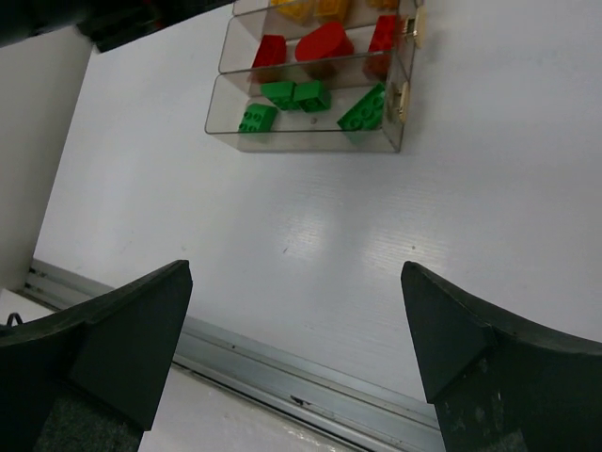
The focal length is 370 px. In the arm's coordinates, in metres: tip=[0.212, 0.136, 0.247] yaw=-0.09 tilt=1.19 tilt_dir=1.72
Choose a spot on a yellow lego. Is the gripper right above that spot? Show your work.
Yellow lego: at (324, 14)
Where the gripper would land: (427, 298)
Error right in the image ≈ -0.087 m
Error up in the image ≈ 0.332 m
Image right, in the arm's axes = (cos(yaw), sin(yaw)) = (cos(-0.09), sin(-0.09)) = (0.996, -0.090)
Image up, in the arm's axes = (-sin(yaw), cos(yaw)) = (0.090, 0.996)
Move = error right * image right + error up * image up = -0.087 * (0.996, -0.090) + 0.332 * (0.090, 0.996) = (-0.057, 0.339) m
Goal = tip + move = (0.212, 0.136) + (-0.057, 0.339) = (0.155, 0.475) m
Length of the move = sqrt((-0.057)^2 + 0.339^2) = 0.344 m
Lined up (within 0.02 m)? 0.344 >= 0.02, so no
